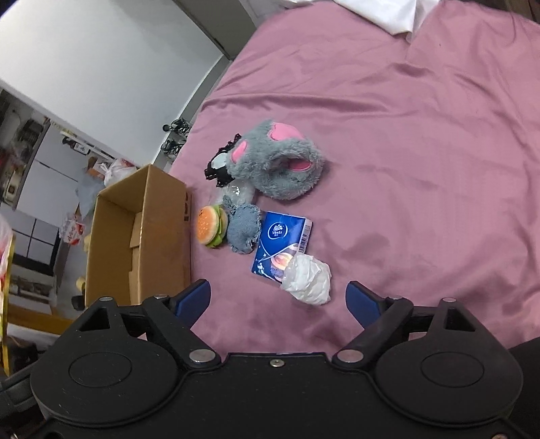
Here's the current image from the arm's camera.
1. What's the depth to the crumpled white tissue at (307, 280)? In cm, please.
About 21 centimeters.
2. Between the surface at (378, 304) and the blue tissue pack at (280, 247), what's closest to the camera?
The surface at (378, 304).
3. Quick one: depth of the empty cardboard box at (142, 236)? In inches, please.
About 10 inches.
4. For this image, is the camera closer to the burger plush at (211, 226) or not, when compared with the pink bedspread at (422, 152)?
No.
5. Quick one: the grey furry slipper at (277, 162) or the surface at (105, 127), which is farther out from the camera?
The surface at (105, 127).
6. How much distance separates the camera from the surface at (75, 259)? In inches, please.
About 65 inches.
